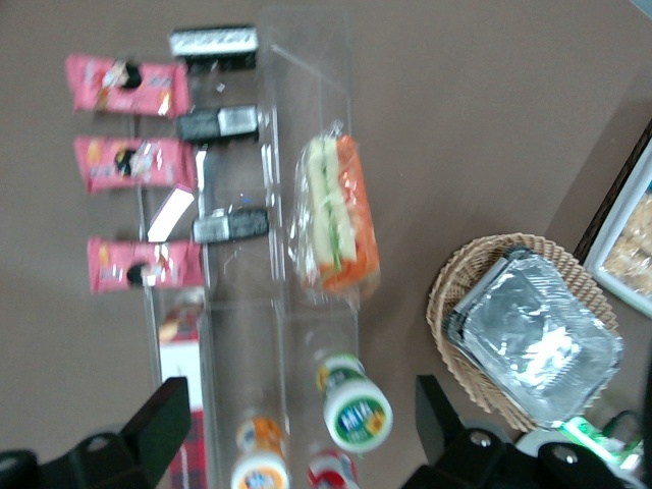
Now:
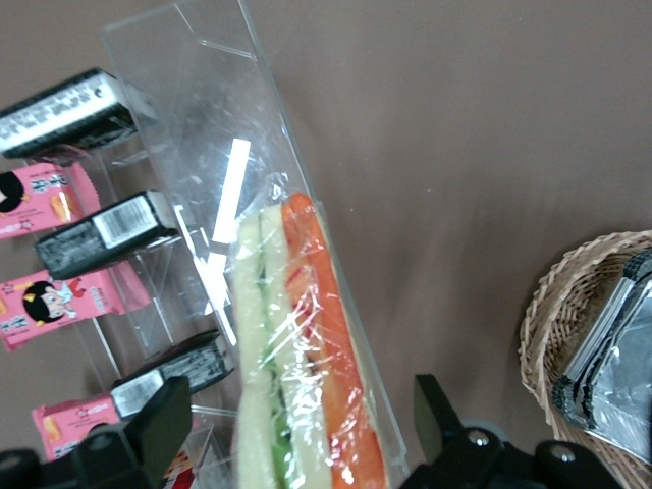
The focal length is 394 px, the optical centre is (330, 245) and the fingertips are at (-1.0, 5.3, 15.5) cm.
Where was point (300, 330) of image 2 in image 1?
[344, 197]
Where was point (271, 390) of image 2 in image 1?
[329, 216]
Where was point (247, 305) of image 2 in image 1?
[315, 180]
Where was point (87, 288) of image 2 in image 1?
[164, 164]
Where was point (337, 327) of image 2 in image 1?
[363, 201]
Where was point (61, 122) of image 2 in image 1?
[220, 48]
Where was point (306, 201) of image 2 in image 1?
[351, 140]
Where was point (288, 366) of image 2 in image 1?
[338, 208]
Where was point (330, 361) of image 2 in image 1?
[359, 212]
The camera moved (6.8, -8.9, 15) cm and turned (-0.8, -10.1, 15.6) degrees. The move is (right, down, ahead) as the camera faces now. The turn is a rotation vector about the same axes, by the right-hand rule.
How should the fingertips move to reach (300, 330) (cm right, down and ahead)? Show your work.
Match in image 1: (344, 197)
Lens distortion: small
Corrected for the turn = (344, 197) rotated by (0.8, 10.1, -15.6) degrees = (399, 179)
Parallax in y = 179 - 330 = -151 px
Pixels from centre = 179 - 245 = -66 px
Depth = (focal length × move down - pixels from centre × move ahead) / parallax = (394 × (-8.9) - (-66) × 15) / (-151) = (-3506.6 - (-990)) / (-151) = -2516.6 / (-151) = 16.7 cm
Right of the camera = (x - centre x) × depth / focal length = (300 - 330) × 16.7 / 394 = -1.3 cm
Down from the camera = (y - centre y) × depth / focal length = (330 - 245) × 16.7 / 394 = 3.6 cm
Offset = (right, down, depth) - fingertips = (-1.3, 3.6, 16.7) - (-1.0, 5.3, 15.5) = (-0.3, -1.7, 1.2) cm
Between the fingers? maybe
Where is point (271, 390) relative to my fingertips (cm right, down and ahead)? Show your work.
Match in image 1: (329, 216)
Lens distortion: small
Corrected for the turn = (329, 216) rotated by (0.8, 10.1, -15.6) degrees = (390, 202)
Parallax in y = 202 - 390 = -188 px
Pixels from centre = 202 - 245 = -43 px
Depth = (focal length × move down - pixels from centre × move ahead) / parallax = (394 × (-8.9) - (-43) × 15) / (-188) = (-3506.6 - (-645)) / (-188) = -2861.6 / (-188) = 15.2 cm
Right of the camera = (x - centre x) × depth / focal length = (271 - 330) × 15.2 / 394 = -2.3 cm
Down from the camera = (y - centre y) × depth / focal length = (390 - 245) × 15.2 / 394 = 5.6 cm
Offset = (right, down, depth) - fingertips = (-2.3, 5.6, 15.2) - (-1.0, 5.3, 15.5) = (-1.3, 0.3, -0.3) cm
Between the fingers? yes
